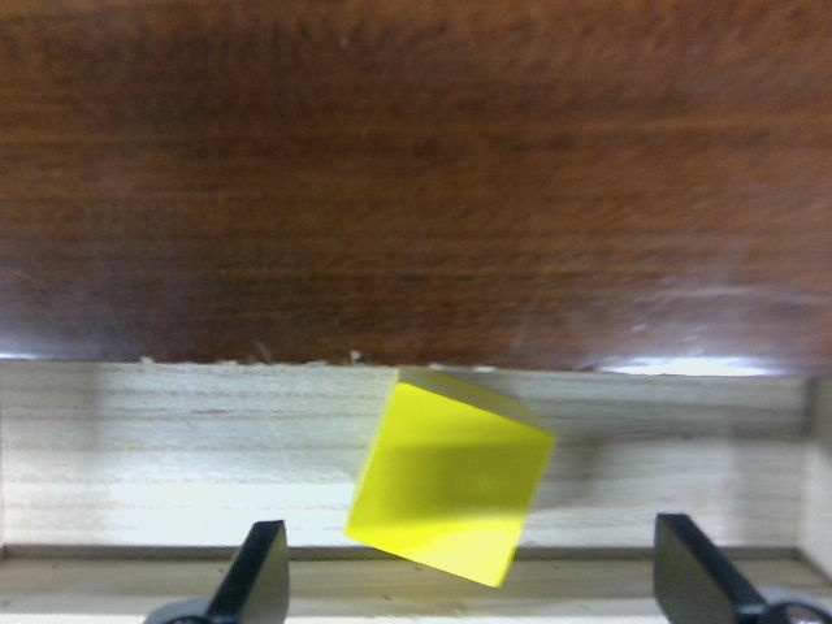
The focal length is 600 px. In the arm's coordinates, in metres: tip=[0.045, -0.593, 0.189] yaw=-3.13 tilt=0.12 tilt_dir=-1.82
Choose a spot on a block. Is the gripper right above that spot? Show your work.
Block: pixel (449, 481)
Where the gripper would land: (457, 497)
Offset right in the picture ≈ -0.002 m
Offset up in the picture ≈ 0.005 m
Picture right, in the arm's axes = (cos(yaw), sin(yaw)) = (cos(-3.13), sin(-3.13)) = (-1.000, -0.012)
Picture up, in the arm's axes = (-sin(yaw), cos(yaw)) = (0.012, -1.000)
Move = offset right · picture right + offset up · picture up = -0.002 · (-1.000, -0.012) + 0.005 · (0.012, -1.000) = (0.002, -0.005) m
New position = tip + move = (0.045, -0.593) + (0.002, -0.005) = (0.047, -0.598) m
Length of the move = √(0.002² + (-0.005)²) = 0.005 m
Lined up (within 0.02 m)? 0.005 < 0.02, so yes
